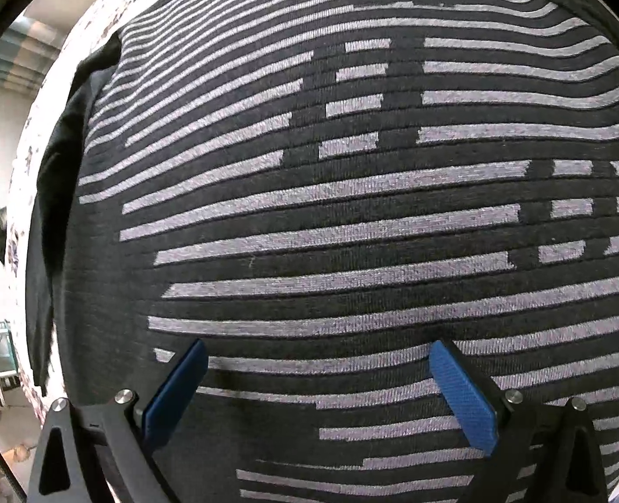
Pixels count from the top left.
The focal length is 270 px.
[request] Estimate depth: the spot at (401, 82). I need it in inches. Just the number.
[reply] 4.0
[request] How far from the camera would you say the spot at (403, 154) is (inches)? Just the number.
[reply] 4.0
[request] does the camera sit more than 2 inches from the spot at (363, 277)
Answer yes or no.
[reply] Yes.
